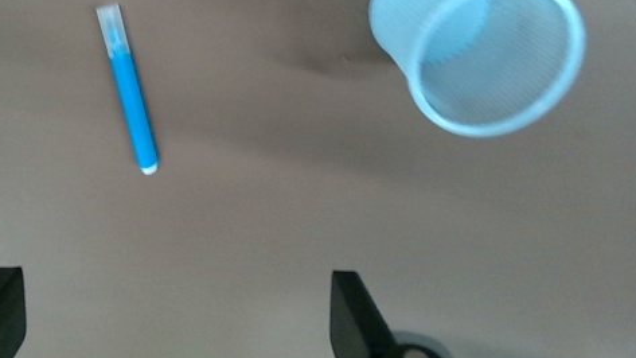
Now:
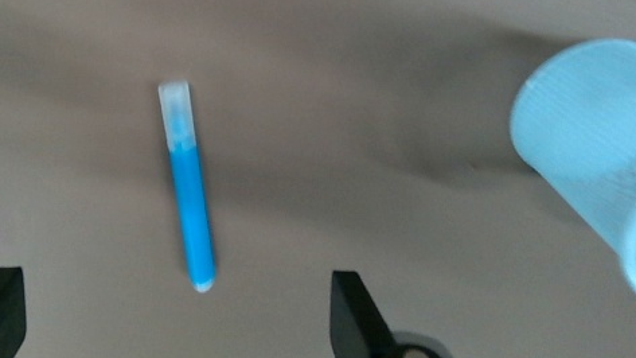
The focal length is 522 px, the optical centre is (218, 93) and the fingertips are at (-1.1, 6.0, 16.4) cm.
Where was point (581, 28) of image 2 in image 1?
out of view
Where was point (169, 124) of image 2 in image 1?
[107, 35]
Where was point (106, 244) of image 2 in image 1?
[72, 141]
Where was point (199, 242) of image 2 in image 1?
[142, 134]
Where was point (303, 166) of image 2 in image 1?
[215, 66]
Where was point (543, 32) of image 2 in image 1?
out of view
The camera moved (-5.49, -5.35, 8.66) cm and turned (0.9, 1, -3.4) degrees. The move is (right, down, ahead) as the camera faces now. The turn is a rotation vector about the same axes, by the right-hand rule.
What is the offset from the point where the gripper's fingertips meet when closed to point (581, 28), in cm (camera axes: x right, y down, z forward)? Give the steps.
Same point in image 1: out of view, so can't triangulate
Depth by eye ≈ 25.4 cm
Right of the camera ≈ 17.9 cm
Down from the camera ≈ -3.2 cm
Offset = (right, down, depth) - fingertips = (17.9, -3.2, 25.4) - (-1.1, 6.0, 16.4) = (19.0, -9.2, 9.0) cm
Between the fingers? no
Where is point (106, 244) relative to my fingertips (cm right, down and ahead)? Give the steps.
Same point in image 1: (72, 141)
Lens distortion: small
Without the rotation = (72, 141) rotated by (-0.9, -1, 3.4) degrees = (59, 140)
Disparity in y = 140 - 244 = -104 px
Pixels from centre = 140 - 93 = 47 px
Depth = (focal length × move down - pixels from centre × move ahead) / disparity = (522 × (-5.35) - 47 × 8.66) / (-104) = (-2792.7 - 407.02) / (-104) = -3199.72 / (-104) = 30.8 cm
Right of the camera = (x - centre x) × depth / focal length = (106 - 218) × 30.8 / 522 = -6.6 cm
Down from the camera = (y - centre y) × depth / focal length = (244 - 93) × 30.8 / 522 = 8.9 cm
Offset = (right, down, depth) - fingertips = (-6.6, 8.9, 30.8) - (-1.1, 6.0, 16.4) = (-5.5, 2.9, 14.4) cm
Between the fingers? no
